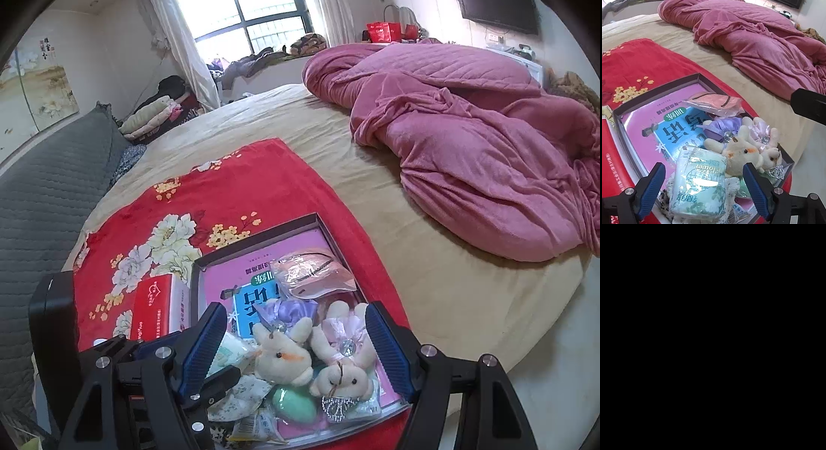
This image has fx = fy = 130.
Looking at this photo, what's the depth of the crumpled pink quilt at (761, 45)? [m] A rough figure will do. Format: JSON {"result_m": 0.37}
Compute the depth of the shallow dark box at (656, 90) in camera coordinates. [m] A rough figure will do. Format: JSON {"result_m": 0.26}
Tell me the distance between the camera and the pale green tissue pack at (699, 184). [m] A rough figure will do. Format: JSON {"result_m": 0.11}
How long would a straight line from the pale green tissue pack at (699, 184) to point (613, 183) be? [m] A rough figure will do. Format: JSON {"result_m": 0.09}
